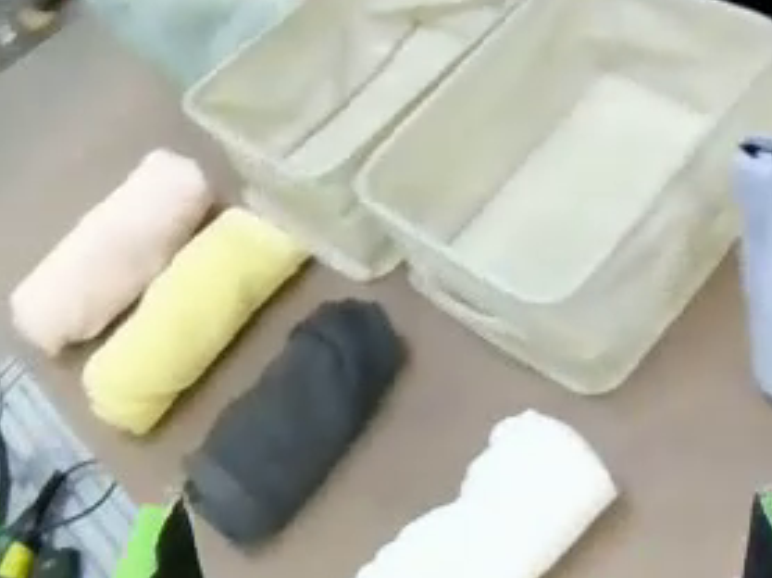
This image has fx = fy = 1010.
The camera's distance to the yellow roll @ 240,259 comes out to 33.7 inches.
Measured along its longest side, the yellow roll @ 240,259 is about 8.8 inches.
